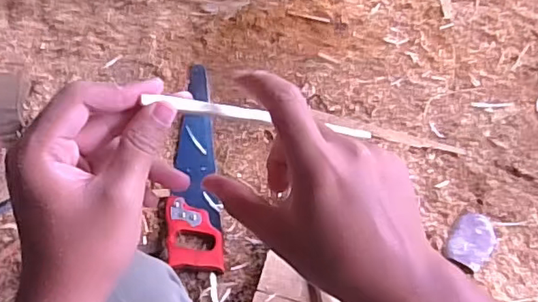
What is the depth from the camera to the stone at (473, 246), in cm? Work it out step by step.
Edges: (484, 215), (460, 264)
Actual span parallel to the image plane ≈ 8.9 cm
Span in the image = √((484 − 460)² + (264 − 215)²) = 55 px
Focal length ≈ 550 px
Distance from the camera = focal length × actual span / span in the image = 550 × 8.9 / 55 = 89.0 cm
